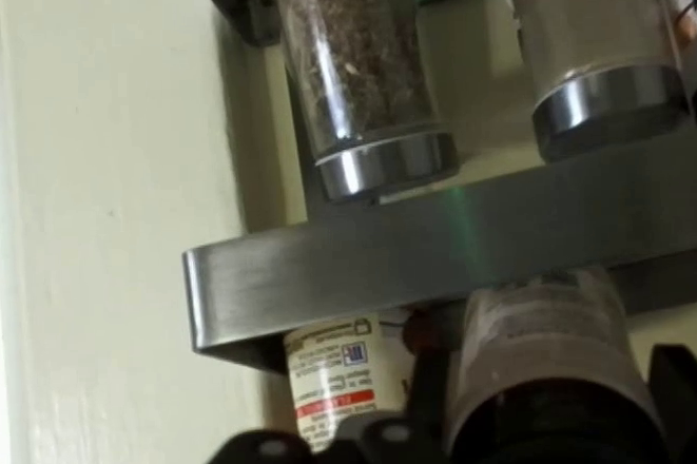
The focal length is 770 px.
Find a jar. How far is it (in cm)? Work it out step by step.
Location: (382, 146)
Opposite edges: (290, 70), (418, 36)
Size in the image = √((418 − 290)² + (70 − 36)²) = 132 px
Actual size ≈ 4.0 cm
Depth = focal length × actual size / size in the image = 770 × 4.0 / 132 = 23.3 cm
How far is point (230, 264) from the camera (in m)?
0.183
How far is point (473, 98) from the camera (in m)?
0.268
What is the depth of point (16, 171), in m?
0.278
